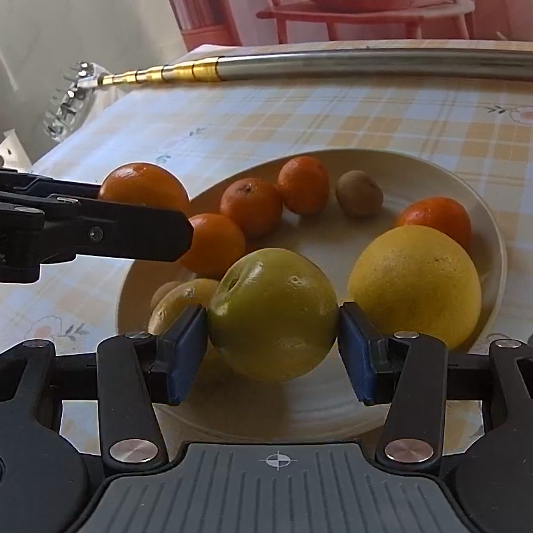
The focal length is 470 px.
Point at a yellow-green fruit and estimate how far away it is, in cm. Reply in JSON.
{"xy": [413, 279], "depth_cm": 16.1}
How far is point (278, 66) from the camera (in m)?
0.496
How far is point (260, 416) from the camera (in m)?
0.181
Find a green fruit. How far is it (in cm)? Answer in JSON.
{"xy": [274, 308], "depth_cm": 12.8}
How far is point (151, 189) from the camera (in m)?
0.174
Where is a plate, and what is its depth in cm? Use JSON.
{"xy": [323, 240], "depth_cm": 27.0}
